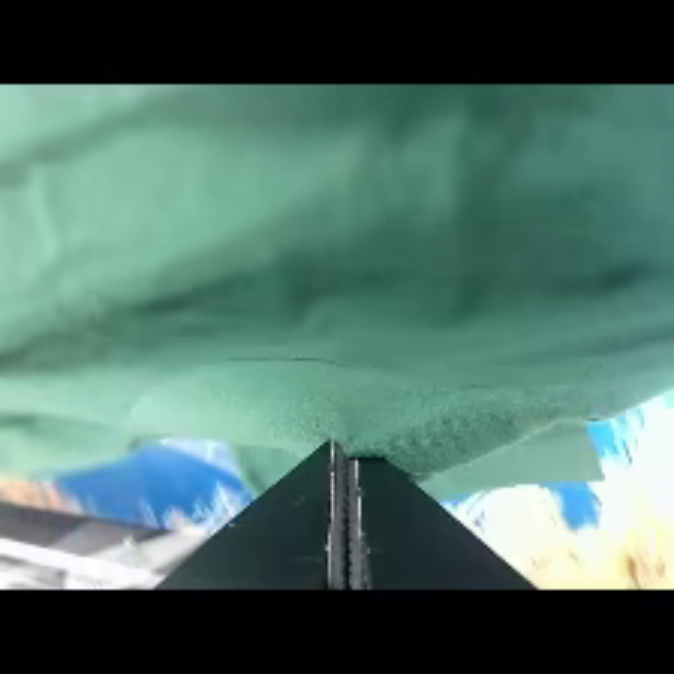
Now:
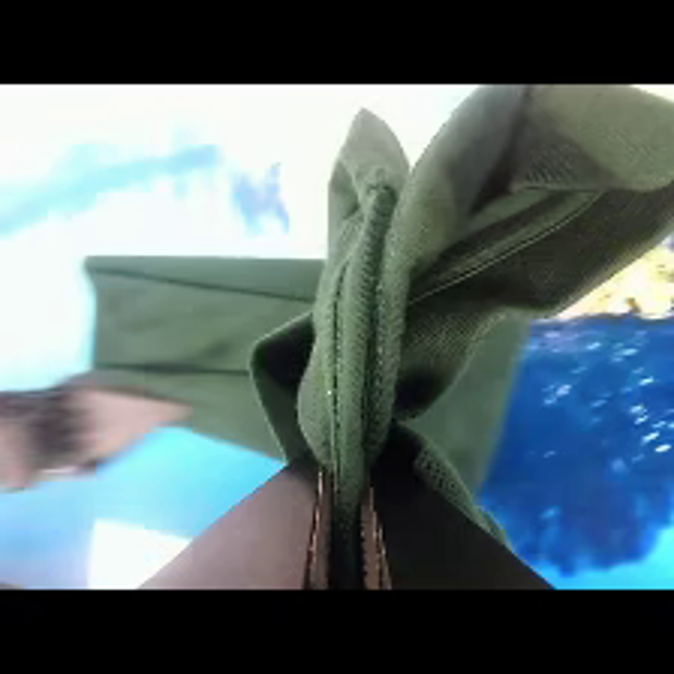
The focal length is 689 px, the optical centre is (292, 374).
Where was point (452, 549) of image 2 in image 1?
on the gripper
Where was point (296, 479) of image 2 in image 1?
on the gripper
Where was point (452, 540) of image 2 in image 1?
on the gripper
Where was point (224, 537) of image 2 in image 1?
on the gripper
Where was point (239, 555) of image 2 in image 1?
on the gripper
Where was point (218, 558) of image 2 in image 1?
on the gripper
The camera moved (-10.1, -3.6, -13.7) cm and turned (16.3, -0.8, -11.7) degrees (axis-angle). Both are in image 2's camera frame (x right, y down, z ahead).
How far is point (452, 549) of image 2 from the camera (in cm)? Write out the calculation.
In image 1: it moves with the camera, so can't triangulate
Depth ≈ 11.4 cm
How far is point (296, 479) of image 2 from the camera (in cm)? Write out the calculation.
In image 1: it moves with the camera, so can't triangulate
Depth ≈ 14.6 cm
